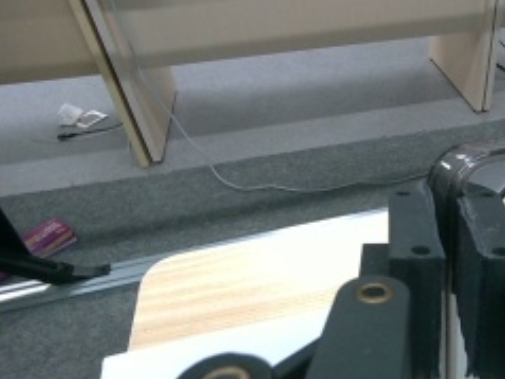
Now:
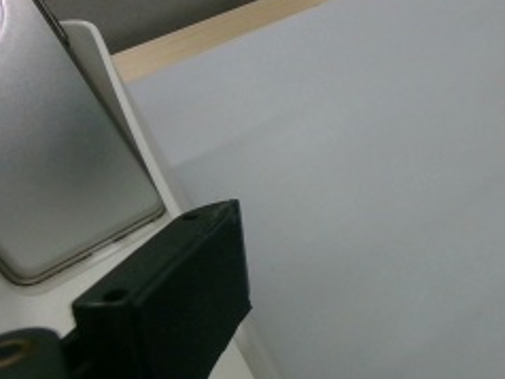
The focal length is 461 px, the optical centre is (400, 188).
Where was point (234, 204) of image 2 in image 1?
on the gripper
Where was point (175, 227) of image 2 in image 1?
on the gripper
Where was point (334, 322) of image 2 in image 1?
out of view
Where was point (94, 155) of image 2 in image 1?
out of view
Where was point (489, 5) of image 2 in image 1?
out of view
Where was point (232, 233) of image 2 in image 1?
on the gripper
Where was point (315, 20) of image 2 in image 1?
out of view
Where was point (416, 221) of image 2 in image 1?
out of view
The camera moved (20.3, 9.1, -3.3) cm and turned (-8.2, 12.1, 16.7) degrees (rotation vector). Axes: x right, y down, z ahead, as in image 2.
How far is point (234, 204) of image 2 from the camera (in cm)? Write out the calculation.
In image 1: it moves with the camera, so can't triangulate
Depth ≈ 9.1 cm
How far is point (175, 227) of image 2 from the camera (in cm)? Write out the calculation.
In image 1: it moves with the camera, so can't triangulate
Depth ≈ 8.2 cm
